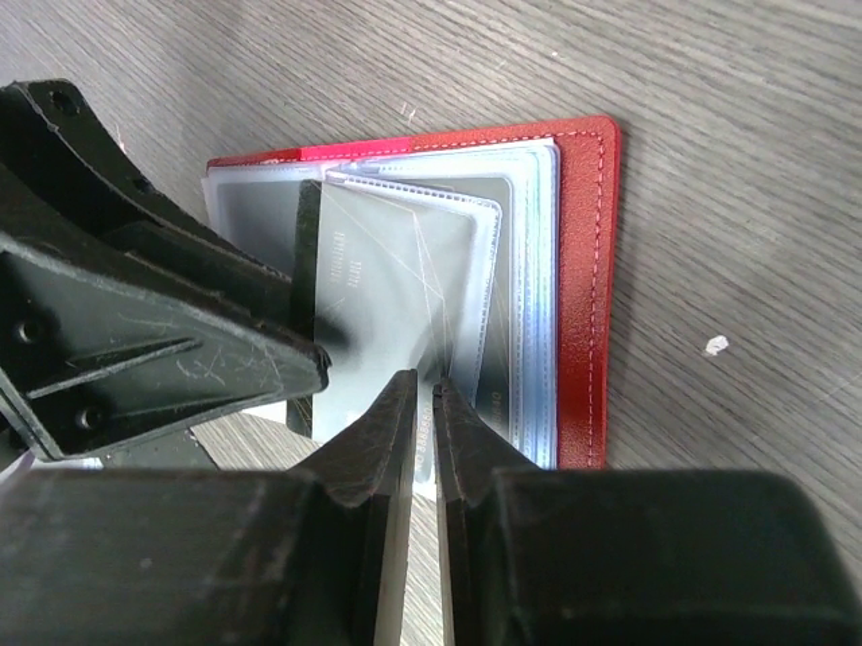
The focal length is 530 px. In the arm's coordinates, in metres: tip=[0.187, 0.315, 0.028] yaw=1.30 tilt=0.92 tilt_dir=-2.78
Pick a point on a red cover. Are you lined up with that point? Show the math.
Red cover: pixel (587, 141)
Spot straight below the gripper: (432, 382)
Error right in the image ≈ 0.041 m
Error up in the image ≈ 0.064 m
Image right, in the arm's axes = (cos(yaw), sin(yaw)) = (cos(1.30), sin(1.30)) = (0.267, 0.964)
Image up, in the arm's axes = (-sin(yaw), cos(yaw)) = (-0.964, 0.267)
Move = error right * image right + error up * image up = 0.041 * (0.267, 0.964) + 0.064 * (-0.964, 0.267) = (-0.051, 0.057) m
New position = tip + move = (0.187, 0.315) + (-0.051, 0.057) = (0.136, 0.372) m
Length of the move = sqrt((-0.051)^2 + 0.057^2) = 0.076 m
Lined up (within 0.02 m)? 0.076 >= 0.02, so no
